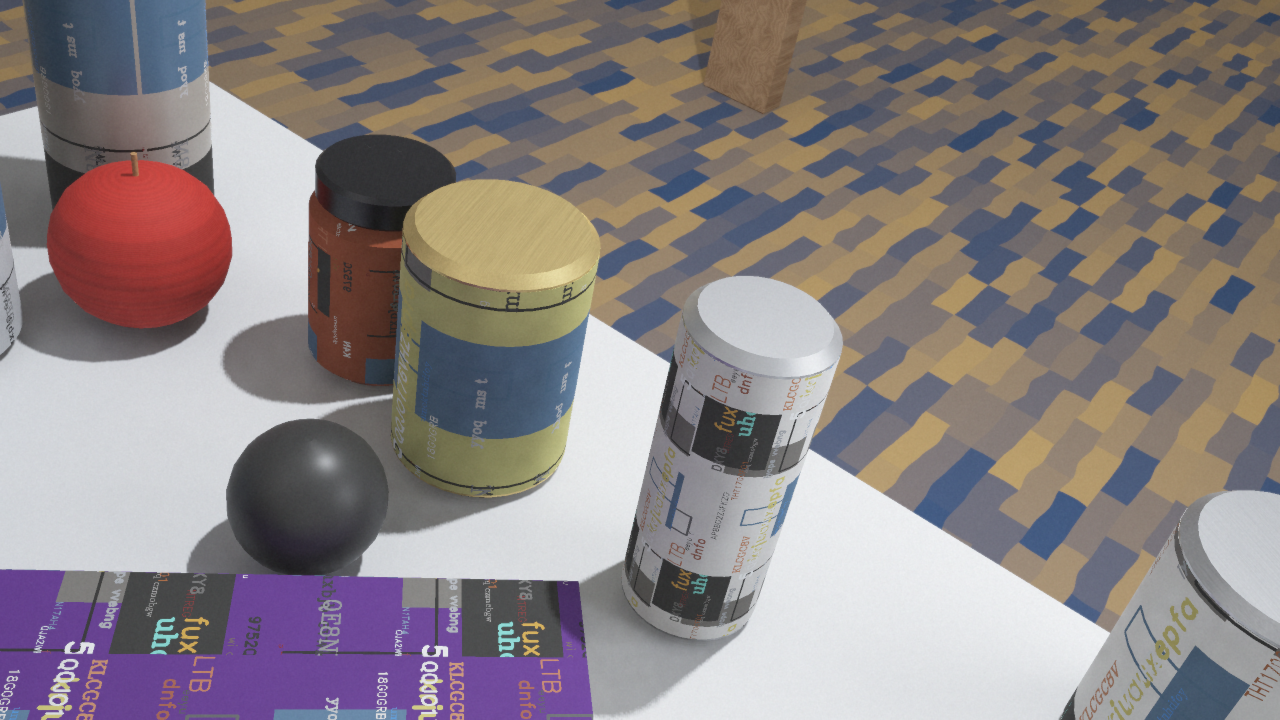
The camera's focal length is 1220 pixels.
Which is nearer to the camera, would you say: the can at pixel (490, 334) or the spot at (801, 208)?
the can at pixel (490, 334)
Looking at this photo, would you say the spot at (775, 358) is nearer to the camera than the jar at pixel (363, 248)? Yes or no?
yes
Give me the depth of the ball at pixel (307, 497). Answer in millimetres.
413 millimetres
